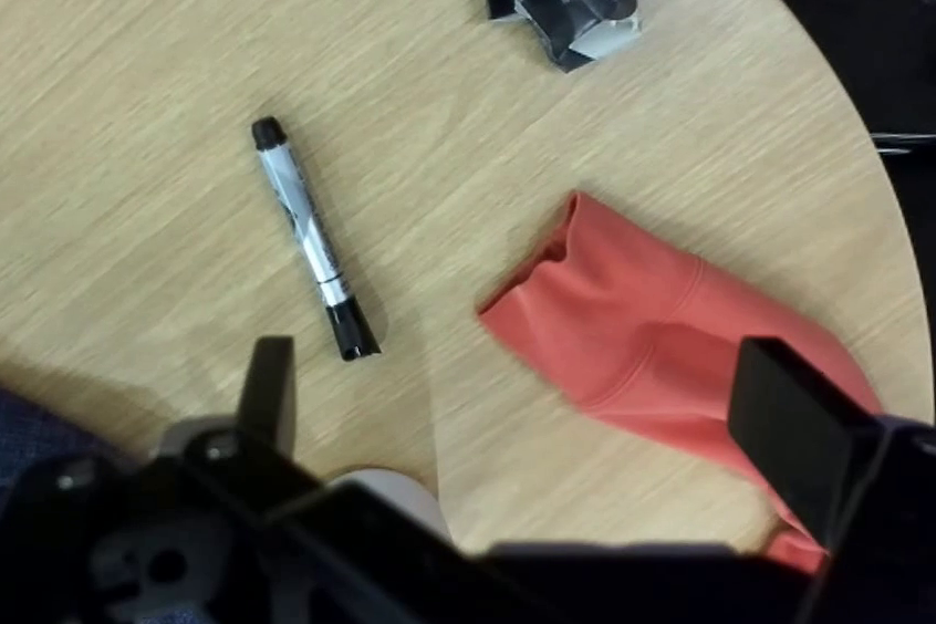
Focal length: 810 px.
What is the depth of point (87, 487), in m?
0.105
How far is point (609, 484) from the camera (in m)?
0.481
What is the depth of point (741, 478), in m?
0.486
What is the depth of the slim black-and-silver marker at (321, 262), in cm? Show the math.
True size ≈ 13.3 cm
Opposite edges: (260, 118), (362, 357)
Size in the image = √((362 − 260)² + (357 − 118)²) = 260 px
Distance from the camera = focal length × true size / size in the image = 810 × 13.3 / 260 = 41.4 cm
